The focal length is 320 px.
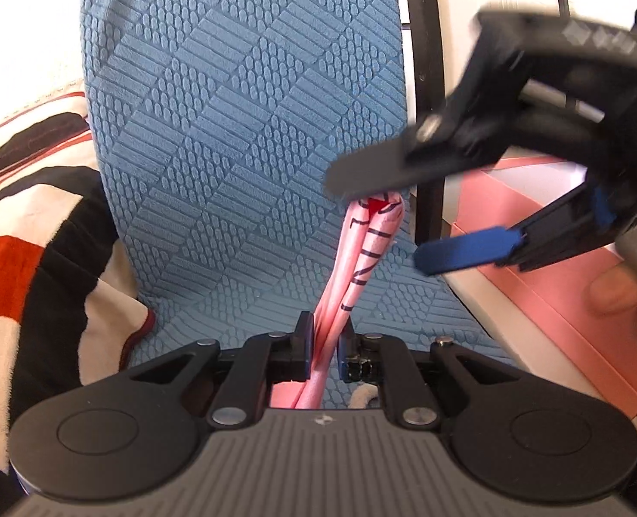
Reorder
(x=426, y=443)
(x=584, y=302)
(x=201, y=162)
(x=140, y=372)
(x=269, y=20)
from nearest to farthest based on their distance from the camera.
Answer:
(x=426, y=443)
(x=140, y=372)
(x=584, y=302)
(x=269, y=20)
(x=201, y=162)

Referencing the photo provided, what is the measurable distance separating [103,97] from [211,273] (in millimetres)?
258

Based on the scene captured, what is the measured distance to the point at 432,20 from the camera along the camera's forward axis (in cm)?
28.8

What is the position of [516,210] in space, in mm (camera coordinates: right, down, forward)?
(220, -51, 305)

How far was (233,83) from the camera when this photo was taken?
0.977 feet

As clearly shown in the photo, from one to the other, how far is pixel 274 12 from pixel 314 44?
2.34 inches

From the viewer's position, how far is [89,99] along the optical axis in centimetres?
25.0

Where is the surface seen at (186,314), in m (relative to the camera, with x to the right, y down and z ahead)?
(-0.164, 0.070, 0.371)

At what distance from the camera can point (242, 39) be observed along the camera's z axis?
0.273m

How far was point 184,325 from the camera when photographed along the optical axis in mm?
357

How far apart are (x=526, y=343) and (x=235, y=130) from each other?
1.304 feet

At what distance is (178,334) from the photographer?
34.4 centimetres

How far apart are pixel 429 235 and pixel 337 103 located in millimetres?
227

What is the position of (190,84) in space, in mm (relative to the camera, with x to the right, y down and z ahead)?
(-138, -184, 286)

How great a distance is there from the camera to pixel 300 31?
28.3 cm

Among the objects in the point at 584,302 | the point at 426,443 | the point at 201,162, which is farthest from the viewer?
the point at 201,162

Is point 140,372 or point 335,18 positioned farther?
point 335,18

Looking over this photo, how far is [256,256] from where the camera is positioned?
1.336 ft

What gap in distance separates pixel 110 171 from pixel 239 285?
0.218m

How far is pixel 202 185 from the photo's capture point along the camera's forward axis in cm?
34.6

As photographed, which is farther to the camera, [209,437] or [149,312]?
[149,312]

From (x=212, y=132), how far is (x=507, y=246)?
30.6 cm

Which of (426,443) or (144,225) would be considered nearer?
(426,443)
